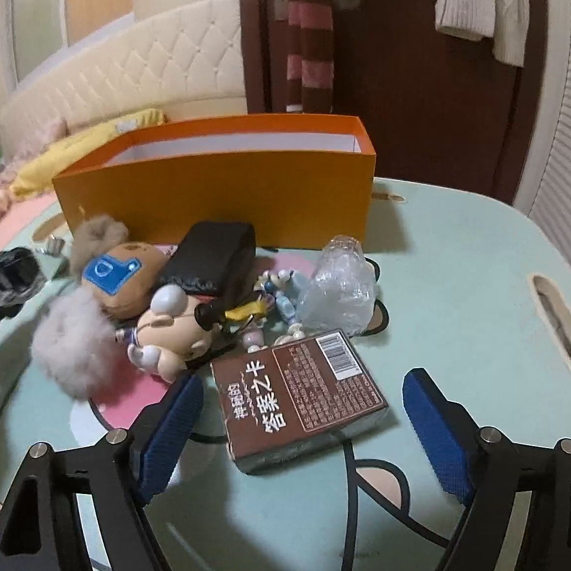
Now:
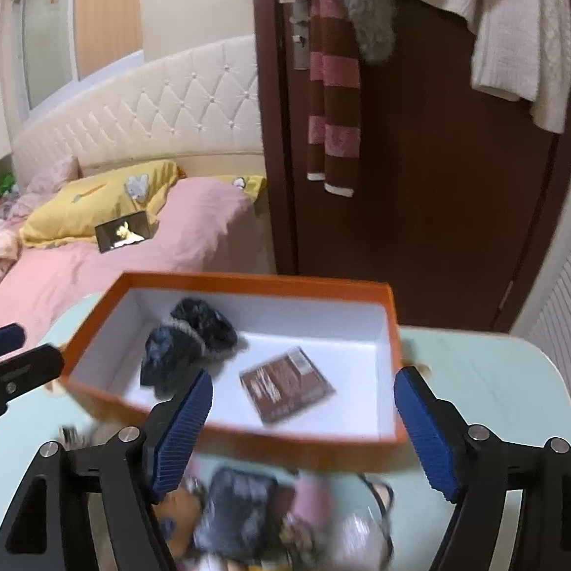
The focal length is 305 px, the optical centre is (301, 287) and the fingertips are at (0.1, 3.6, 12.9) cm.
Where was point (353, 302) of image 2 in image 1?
[325, 133]
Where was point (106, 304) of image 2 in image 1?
[105, 151]
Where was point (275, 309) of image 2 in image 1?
[254, 143]
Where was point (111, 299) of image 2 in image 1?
[111, 150]
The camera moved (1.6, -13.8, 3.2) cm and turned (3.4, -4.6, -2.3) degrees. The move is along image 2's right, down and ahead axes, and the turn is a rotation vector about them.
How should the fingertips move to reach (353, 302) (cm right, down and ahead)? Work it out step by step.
Match in image 1: (325, 133)
Lens distortion: too large to triangulate
Depth ≈ 25.2 cm
Right of the camera = (x - centre x) * depth / focal length = (353 - 301) * 25.2 / 305 = 4.3 cm
Down from the camera = (y - centre y) * depth / focal length = (302 - 287) * 25.2 / 305 = 1.2 cm
Offset = (right, down, depth) - fingertips = (4.3, 1.2, 25.2) - (0.1, 3.6, 12.9) = (4.2, -2.4, 12.3) cm
Between the fingers? no
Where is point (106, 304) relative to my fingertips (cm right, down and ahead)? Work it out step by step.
Match in image 1: (105, 151)
Lens distortion: too large to triangulate
Depth ≈ 23.4 cm
Right of the camera ≈ -17.7 cm
Down from the camera ≈ 1.5 cm
Offset = (right, down, depth) - fingertips = (-17.7, 1.5, 23.4) - (0.1, 3.6, 12.9) = (-17.8, -2.1, 10.5) cm
Between the fingers? no
